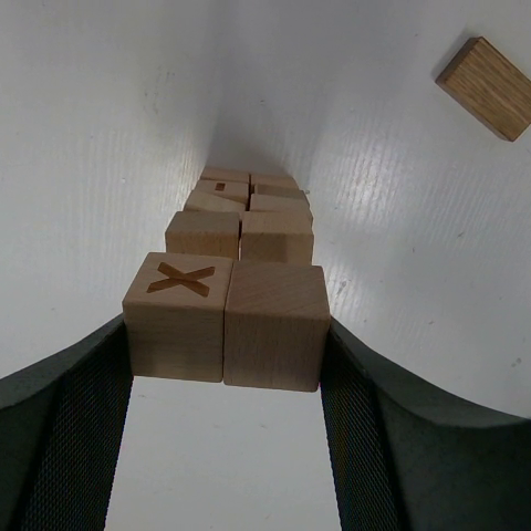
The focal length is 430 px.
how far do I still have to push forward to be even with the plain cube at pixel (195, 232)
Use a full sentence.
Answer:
The forward distance from the fingertips along the gripper's pointing direction to the plain cube at pixel (195, 232) is 4 centimetres.
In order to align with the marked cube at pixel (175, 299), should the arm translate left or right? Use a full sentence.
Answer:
Compared with the jaws, the marked cube at pixel (175, 299) is off to the left.
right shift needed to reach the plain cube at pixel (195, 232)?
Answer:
No.
